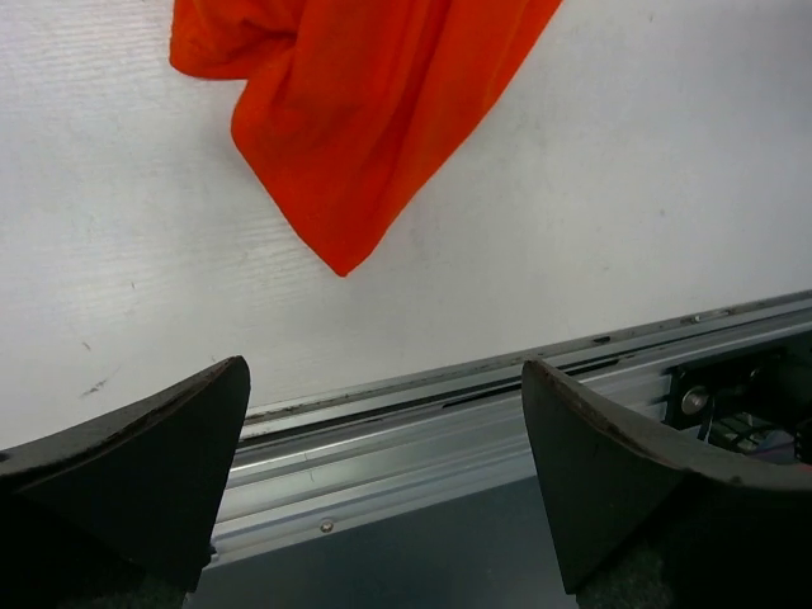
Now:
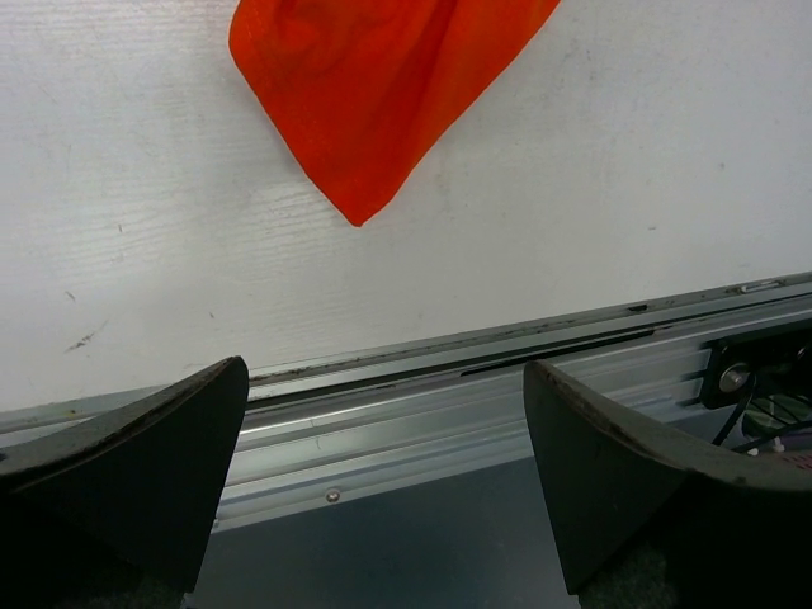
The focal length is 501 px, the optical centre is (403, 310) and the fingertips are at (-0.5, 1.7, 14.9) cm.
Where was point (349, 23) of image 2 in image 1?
[331, 110]
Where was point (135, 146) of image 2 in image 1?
[147, 215]
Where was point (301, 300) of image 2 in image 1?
[294, 343]
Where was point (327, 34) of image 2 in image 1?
[313, 120]
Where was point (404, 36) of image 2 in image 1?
[378, 115]
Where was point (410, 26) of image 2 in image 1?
[383, 109]
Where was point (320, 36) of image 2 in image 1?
[306, 122]
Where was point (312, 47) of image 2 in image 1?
[300, 131]
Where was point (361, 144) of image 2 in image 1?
[344, 206]
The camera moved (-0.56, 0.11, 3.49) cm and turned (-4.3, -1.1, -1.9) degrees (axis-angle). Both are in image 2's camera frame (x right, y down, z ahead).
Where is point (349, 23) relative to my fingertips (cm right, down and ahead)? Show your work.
Same point in image 1: (331, 110)
Lens distortion: small
Corrected for the turn = (331, 110) rotated by (4.3, 1.1, 1.9) degrees = (346, 63)
Shift in y = 63 - 23 = 40 px
Pixels from centre = 63 - 310 = -247 px
Depth = (focal length * move down - pixels from centre * move ahead) / shift = (501 * 0.11 - (-247) * 3.49) / 40 = (55.11 - (-862.03)) / 40 = 917.14 / 40 = 22.9 cm
Right of the camera: about -2.5 cm
Down from the camera: about -13.3 cm
Offset = (right, down, depth) - fingertips = (-2.5, -13.3, 22.9) - (-0.5, 1.7, 14.9) = (-2.0, -15.0, 8.0) cm
Would closing now pinch that exact spot? no
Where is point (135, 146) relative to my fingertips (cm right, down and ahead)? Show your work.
Same point in image 1: (147, 215)
Lens distortion: small
Corrected for the turn = (147, 215) rotated by (4.3, 1.1, 1.9) degrees = (159, 168)
Shift in x = 159 - 135 = 24 px
Pixels from centre = 159 - 403 = -244 px
Depth = (focal length * move right - pixels from centre * move ahead) / shift = (501 * (-0.56) - (-244) * 3.49) / 24 = (-280.56 - (-851.56)) / 24 = 571 / 24 = 23.8 cm
Right of the camera: about -12.9 cm
Down from the camera: about -7.9 cm
Offset = (right, down, depth) - fingertips = (-12.9, -7.9, 23.8) - (-0.5, 1.7, 14.9) = (-12.4, -9.6, 8.9) cm
Would closing now pinch that exact spot? no
